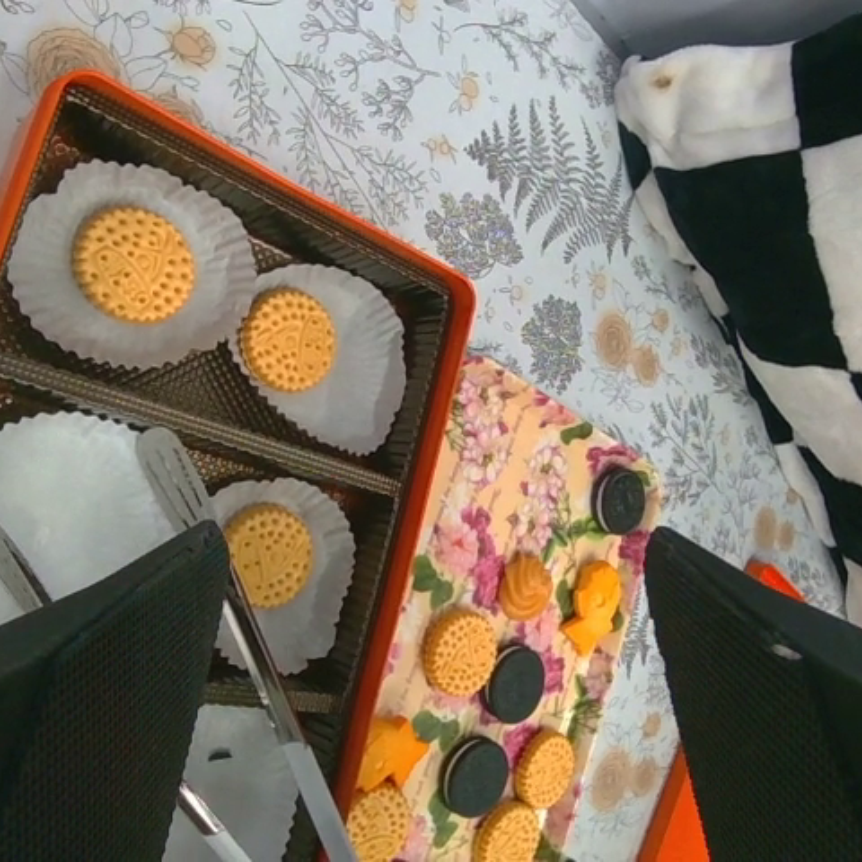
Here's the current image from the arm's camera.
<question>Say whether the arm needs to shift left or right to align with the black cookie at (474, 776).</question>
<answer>right</answer>
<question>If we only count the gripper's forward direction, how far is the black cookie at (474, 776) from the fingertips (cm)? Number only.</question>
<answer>5.6</answer>
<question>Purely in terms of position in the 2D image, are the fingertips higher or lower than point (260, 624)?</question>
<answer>higher</answer>
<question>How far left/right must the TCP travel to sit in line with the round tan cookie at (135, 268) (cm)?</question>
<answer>12.8 to the left</answer>
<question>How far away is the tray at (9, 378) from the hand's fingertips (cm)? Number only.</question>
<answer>20.0</answer>
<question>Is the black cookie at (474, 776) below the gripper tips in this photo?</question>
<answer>yes</answer>
